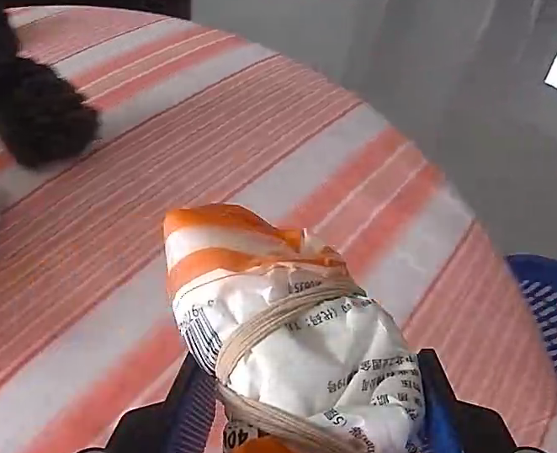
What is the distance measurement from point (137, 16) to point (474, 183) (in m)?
0.931

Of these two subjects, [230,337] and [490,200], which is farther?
[490,200]

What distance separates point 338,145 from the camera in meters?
0.323

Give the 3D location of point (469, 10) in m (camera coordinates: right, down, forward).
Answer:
(0.833, -0.966, 2.034)

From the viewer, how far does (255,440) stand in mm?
92

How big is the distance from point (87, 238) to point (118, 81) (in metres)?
0.149

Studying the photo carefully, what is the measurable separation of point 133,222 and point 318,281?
0.164 metres

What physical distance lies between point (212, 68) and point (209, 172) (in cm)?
12.0

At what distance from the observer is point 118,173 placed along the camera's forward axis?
10.99 inches

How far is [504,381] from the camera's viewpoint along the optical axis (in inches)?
8.54

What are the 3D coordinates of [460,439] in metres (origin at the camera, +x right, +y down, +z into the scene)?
(0.032, 0.038, 0.083)

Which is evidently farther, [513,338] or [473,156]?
[473,156]

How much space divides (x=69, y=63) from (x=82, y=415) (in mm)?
274

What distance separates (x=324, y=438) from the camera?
0.094 meters

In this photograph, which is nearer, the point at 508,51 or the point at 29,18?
the point at 29,18

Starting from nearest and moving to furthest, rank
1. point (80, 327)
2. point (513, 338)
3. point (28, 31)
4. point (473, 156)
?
point (80, 327) < point (513, 338) < point (28, 31) < point (473, 156)

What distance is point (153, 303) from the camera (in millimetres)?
223

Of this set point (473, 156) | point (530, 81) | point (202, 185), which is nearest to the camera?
point (202, 185)

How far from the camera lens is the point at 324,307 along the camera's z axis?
10.9cm

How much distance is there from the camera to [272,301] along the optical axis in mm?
108

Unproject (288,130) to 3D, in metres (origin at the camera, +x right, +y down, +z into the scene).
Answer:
(0.006, -0.062, 0.327)

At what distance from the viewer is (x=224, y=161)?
11.72 inches
